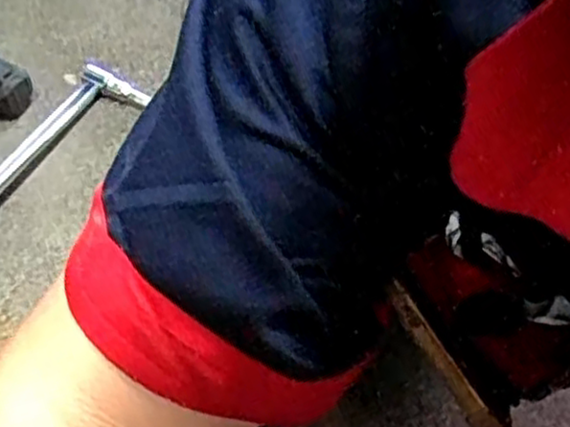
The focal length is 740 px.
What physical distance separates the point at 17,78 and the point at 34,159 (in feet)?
0.333

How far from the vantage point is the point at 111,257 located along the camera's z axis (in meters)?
0.239

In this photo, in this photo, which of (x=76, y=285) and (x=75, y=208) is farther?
(x=75, y=208)

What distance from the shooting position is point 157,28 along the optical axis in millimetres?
975

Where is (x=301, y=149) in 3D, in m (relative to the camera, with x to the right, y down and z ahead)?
(0.005, -0.019, 0.218)

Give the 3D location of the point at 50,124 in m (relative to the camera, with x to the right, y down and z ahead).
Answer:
(-0.284, -0.108, 0.881)

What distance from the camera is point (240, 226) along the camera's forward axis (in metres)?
0.223

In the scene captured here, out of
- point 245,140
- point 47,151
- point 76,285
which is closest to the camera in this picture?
point 245,140

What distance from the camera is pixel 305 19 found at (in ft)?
0.690

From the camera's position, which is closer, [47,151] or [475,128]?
[475,128]

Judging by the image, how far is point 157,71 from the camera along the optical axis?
3.121ft

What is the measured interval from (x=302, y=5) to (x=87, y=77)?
2.451 feet

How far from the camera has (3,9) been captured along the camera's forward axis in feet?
3.229

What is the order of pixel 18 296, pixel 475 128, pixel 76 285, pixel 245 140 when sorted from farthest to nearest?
pixel 18 296 → pixel 76 285 → pixel 245 140 → pixel 475 128

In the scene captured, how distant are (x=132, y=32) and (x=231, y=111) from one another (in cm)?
80.3

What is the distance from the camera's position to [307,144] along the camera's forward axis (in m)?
0.218

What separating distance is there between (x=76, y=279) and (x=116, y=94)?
0.696 meters

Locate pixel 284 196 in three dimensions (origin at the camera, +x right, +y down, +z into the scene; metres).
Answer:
(0.000, -0.005, 0.221)

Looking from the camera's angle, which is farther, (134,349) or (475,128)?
(134,349)

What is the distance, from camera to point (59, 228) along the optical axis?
0.844 m

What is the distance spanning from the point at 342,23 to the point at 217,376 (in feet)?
0.382

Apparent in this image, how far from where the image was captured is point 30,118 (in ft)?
3.012

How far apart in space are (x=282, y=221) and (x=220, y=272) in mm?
25
